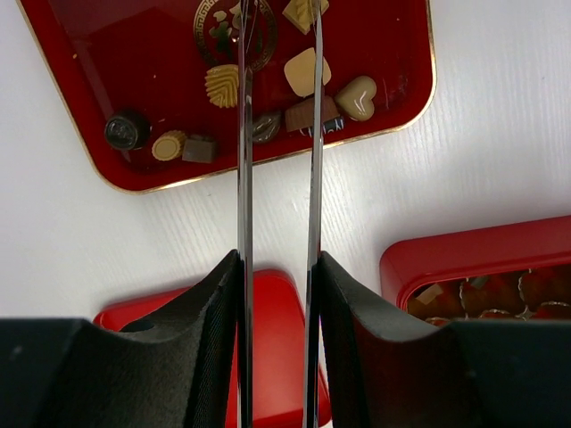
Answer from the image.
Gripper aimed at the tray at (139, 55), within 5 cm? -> nope
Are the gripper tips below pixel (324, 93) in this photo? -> yep
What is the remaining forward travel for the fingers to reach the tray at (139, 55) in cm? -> about 15.3 cm
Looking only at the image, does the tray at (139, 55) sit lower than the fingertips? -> nope
